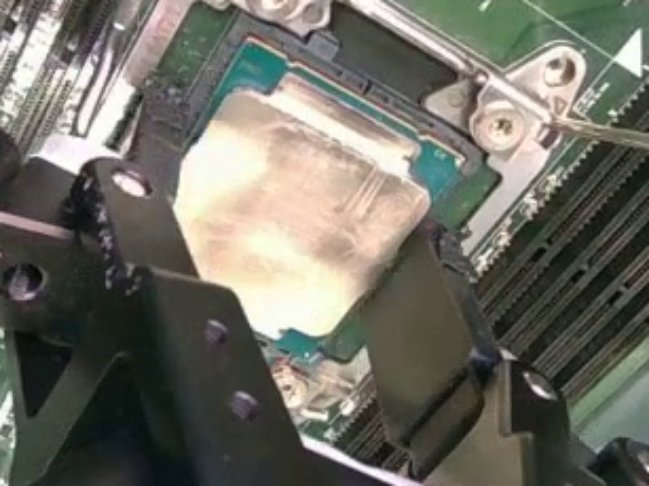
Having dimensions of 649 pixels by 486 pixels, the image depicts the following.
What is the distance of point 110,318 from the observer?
93 millimetres

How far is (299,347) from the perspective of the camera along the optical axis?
167mm

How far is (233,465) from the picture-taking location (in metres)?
0.07

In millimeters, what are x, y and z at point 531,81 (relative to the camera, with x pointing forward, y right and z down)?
(151, 36, -28)

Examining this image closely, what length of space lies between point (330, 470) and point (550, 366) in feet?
0.36

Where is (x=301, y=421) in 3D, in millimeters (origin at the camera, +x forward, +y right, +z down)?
(186, -5, 39)

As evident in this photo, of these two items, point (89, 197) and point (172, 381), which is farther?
point (89, 197)

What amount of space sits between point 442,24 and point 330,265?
4.6 centimetres

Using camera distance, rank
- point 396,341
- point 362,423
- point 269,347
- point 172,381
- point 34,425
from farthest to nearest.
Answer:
point 362,423 > point 269,347 > point 396,341 > point 34,425 > point 172,381

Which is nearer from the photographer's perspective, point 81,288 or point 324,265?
point 81,288

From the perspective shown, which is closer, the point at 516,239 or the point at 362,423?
the point at 516,239

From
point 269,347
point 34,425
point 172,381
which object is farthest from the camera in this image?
point 269,347

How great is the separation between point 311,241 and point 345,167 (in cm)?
1.5

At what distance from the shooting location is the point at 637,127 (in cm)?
15.8

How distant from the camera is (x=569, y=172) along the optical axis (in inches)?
6.35

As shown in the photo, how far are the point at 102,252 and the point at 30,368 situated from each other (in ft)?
0.06

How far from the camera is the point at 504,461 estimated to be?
10.1 cm

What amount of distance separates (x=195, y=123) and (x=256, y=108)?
0.01 meters

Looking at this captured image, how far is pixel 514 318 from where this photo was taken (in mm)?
177

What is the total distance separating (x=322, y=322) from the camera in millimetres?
161

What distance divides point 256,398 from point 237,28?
75 mm

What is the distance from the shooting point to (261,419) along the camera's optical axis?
0.08 meters

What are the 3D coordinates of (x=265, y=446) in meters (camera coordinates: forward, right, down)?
(0.075, -0.005, 0.018)
